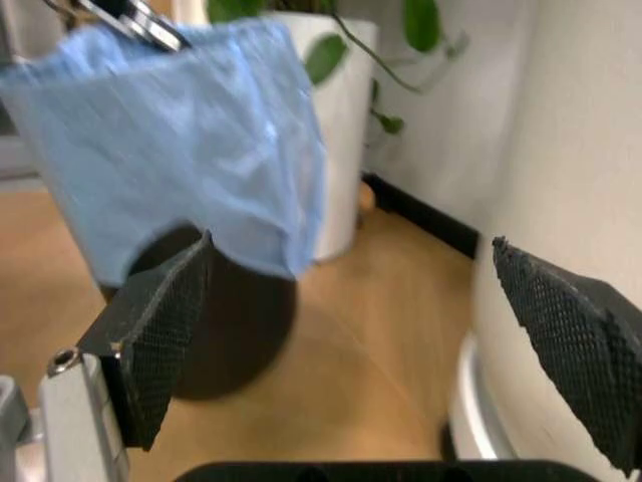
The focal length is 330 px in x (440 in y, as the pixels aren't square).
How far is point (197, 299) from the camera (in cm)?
10.8
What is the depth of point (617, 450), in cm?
7.4
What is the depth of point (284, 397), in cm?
51.8
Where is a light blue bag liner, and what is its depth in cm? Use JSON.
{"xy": [150, 141], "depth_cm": 21.8}
